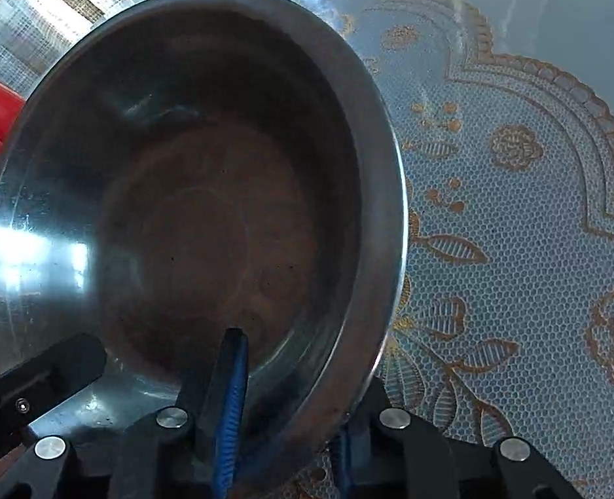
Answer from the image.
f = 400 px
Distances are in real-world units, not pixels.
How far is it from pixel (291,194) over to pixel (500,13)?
About 146mm, straight-line.

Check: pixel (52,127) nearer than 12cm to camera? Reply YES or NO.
NO

